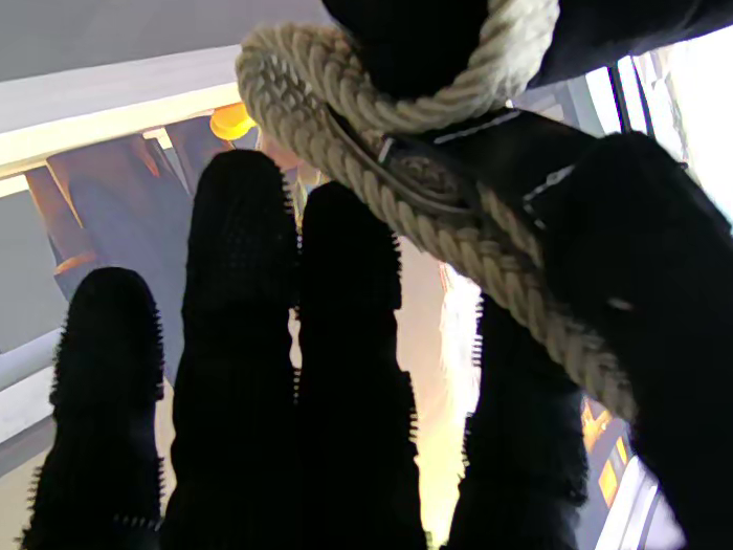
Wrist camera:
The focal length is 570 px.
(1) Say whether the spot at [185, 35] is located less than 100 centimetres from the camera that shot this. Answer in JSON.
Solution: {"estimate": true}
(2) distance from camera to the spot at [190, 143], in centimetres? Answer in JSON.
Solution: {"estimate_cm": 44.8}
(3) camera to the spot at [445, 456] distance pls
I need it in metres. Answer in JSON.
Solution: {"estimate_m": 0.593}
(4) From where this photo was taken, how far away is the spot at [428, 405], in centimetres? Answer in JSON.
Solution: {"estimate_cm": 59.3}
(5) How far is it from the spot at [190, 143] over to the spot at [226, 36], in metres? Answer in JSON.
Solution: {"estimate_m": 0.118}
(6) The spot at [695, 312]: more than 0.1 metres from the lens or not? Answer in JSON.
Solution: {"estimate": false}
